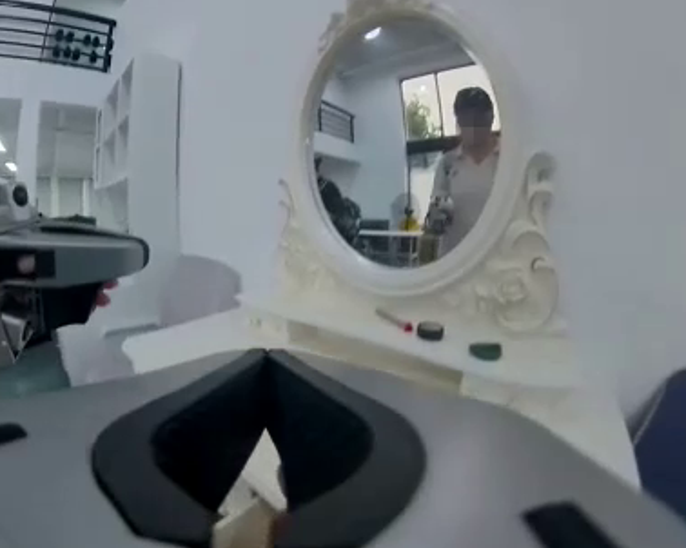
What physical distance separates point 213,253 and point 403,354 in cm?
77.6

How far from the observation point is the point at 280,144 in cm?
71.0

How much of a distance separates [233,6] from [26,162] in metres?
2.632

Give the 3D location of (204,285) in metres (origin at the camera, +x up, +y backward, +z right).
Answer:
(-0.064, -1.016, -0.550)

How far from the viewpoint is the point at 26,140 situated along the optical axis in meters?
1.259

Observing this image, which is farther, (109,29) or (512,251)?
(109,29)

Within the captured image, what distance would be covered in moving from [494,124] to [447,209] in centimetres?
17.6

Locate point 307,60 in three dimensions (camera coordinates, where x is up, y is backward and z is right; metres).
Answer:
(0.530, -0.558, -0.061)

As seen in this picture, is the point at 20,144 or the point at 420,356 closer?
the point at 420,356

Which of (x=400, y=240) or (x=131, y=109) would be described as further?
(x=131, y=109)

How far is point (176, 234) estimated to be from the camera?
1.119 m

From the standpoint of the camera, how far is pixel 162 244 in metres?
1.071

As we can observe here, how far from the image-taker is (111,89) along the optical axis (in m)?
0.986

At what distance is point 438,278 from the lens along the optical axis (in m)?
0.544

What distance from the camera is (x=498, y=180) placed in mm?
452

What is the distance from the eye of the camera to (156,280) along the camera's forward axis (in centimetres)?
107.3

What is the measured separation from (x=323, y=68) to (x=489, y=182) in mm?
460
